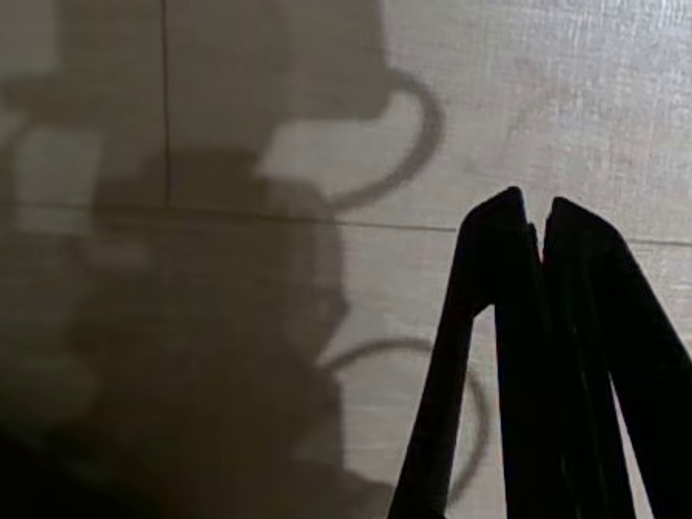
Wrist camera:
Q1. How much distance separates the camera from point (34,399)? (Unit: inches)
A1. About 20.0 in

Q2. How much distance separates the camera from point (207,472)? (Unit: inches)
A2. About 20.2 in

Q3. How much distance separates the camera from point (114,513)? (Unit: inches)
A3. About 20.8 in

